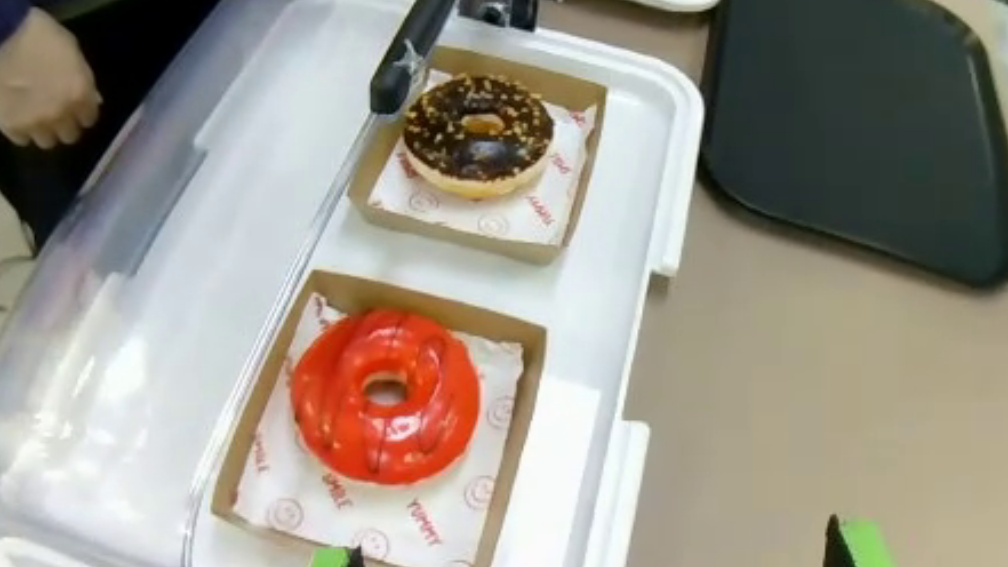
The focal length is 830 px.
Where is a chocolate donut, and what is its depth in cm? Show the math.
Pixel: (478, 131)
Opposite edges: (403, 137), (552, 137)
Apparent size = 552 - 403 = 149 px
True size ≈ 9.1 cm
Distance = focal length * true size / apparent size = 830 * 9.1 / 149 = 50.7 cm
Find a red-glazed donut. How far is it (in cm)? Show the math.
Pixel: (403, 442)
Opposite edges: (291, 396), (478, 396)
Apparent size = 478 - 291 = 187 px
True size ≈ 9.1 cm
Distance = focal length * true size / apparent size = 830 * 9.1 / 187 = 40.4 cm
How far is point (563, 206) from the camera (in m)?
0.508
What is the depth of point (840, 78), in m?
0.625
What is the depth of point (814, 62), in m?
0.632
